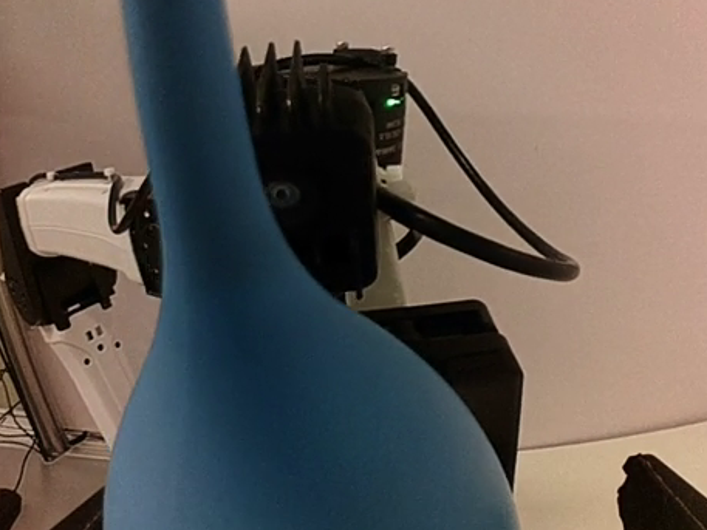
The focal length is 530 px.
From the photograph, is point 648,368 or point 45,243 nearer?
point 45,243

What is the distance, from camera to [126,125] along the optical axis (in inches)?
20.54

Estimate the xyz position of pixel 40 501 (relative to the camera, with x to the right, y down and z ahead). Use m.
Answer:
(-0.436, 0.331, 0.606)

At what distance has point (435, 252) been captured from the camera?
1.931ft

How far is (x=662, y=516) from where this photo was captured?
7.5 centimetres

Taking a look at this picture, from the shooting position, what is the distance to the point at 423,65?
50.2 cm

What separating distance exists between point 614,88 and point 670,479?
541 mm

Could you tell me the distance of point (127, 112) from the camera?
0.516m

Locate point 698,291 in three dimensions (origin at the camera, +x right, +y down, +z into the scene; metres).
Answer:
(0.471, 0.043, 0.624)

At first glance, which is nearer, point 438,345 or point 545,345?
point 438,345

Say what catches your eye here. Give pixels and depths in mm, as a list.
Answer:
- bowl (299, 478): 64 mm

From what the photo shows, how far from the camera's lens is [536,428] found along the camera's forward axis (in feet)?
2.341

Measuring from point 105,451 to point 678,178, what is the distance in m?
0.863

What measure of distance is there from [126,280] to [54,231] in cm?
27.6

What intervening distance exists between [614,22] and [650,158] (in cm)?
16.6

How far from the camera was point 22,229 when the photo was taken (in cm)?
37.4

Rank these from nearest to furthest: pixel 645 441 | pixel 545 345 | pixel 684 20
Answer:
pixel 684 20
pixel 545 345
pixel 645 441

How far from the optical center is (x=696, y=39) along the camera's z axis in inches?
18.93
